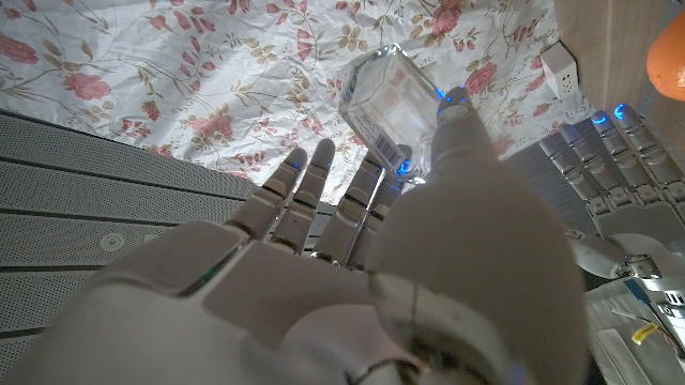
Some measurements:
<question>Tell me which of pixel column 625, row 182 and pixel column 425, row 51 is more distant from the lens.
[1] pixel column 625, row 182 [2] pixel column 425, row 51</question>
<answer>[2] pixel column 425, row 51</answer>
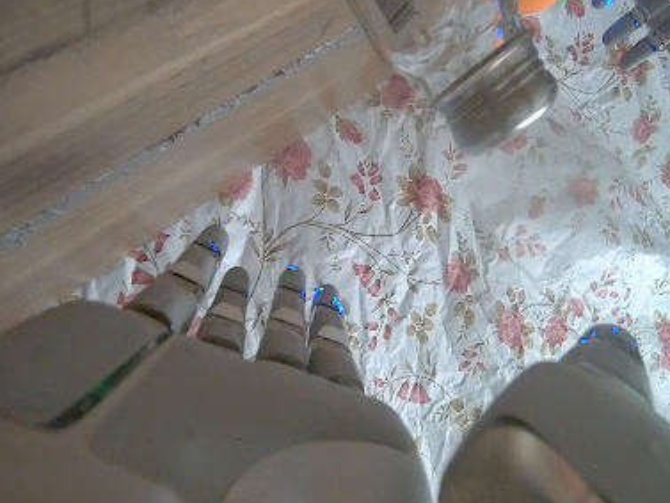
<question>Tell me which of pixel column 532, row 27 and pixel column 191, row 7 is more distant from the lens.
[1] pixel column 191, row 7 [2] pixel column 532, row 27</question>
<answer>[2] pixel column 532, row 27</answer>
